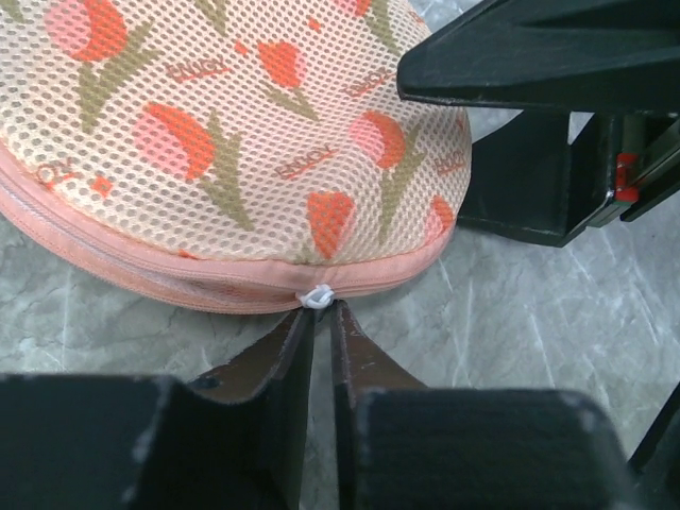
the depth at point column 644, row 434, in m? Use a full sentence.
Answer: The camera sees point column 644, row 434 at a depth of 0.22 m.
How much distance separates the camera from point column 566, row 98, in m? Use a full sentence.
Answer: Point column 566, row 98 lies at roughly 0.11 m from the camera.
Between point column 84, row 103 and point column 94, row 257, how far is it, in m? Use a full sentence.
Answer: In the real scene, point column 94, row 257 and point column 84, row 103 are separated by 0.04 m, point to point.
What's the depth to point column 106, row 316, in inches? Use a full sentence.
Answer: Point column 106, row 316 has a depth from the camera of 5 in.
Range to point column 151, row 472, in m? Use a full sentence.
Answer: From the lens, point column 151, row 472 is about 0.04 m away.
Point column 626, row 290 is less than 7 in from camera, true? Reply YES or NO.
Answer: NO
